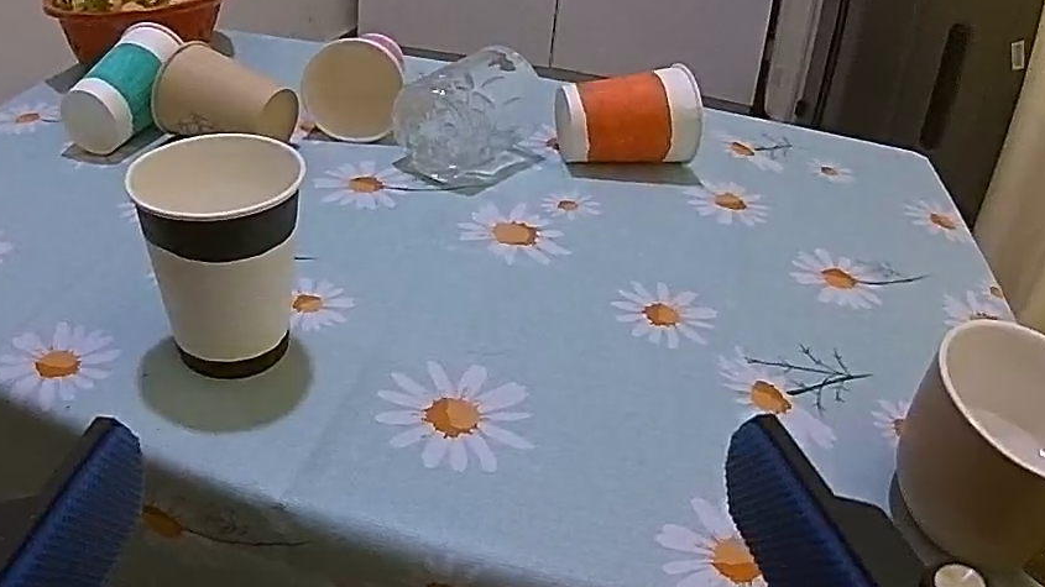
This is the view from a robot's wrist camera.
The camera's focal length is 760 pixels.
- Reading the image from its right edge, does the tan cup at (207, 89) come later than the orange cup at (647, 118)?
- Yes
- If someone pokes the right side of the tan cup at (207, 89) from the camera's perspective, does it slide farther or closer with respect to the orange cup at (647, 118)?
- Farther
